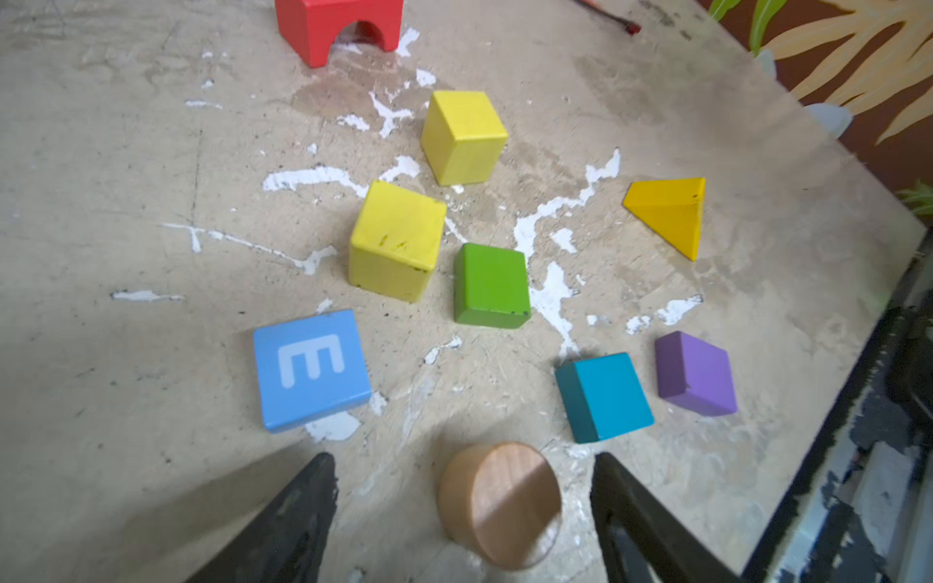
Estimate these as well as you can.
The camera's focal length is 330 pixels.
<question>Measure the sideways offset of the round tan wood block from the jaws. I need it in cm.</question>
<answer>Best guess: 1.1 cm to the right.</answer>
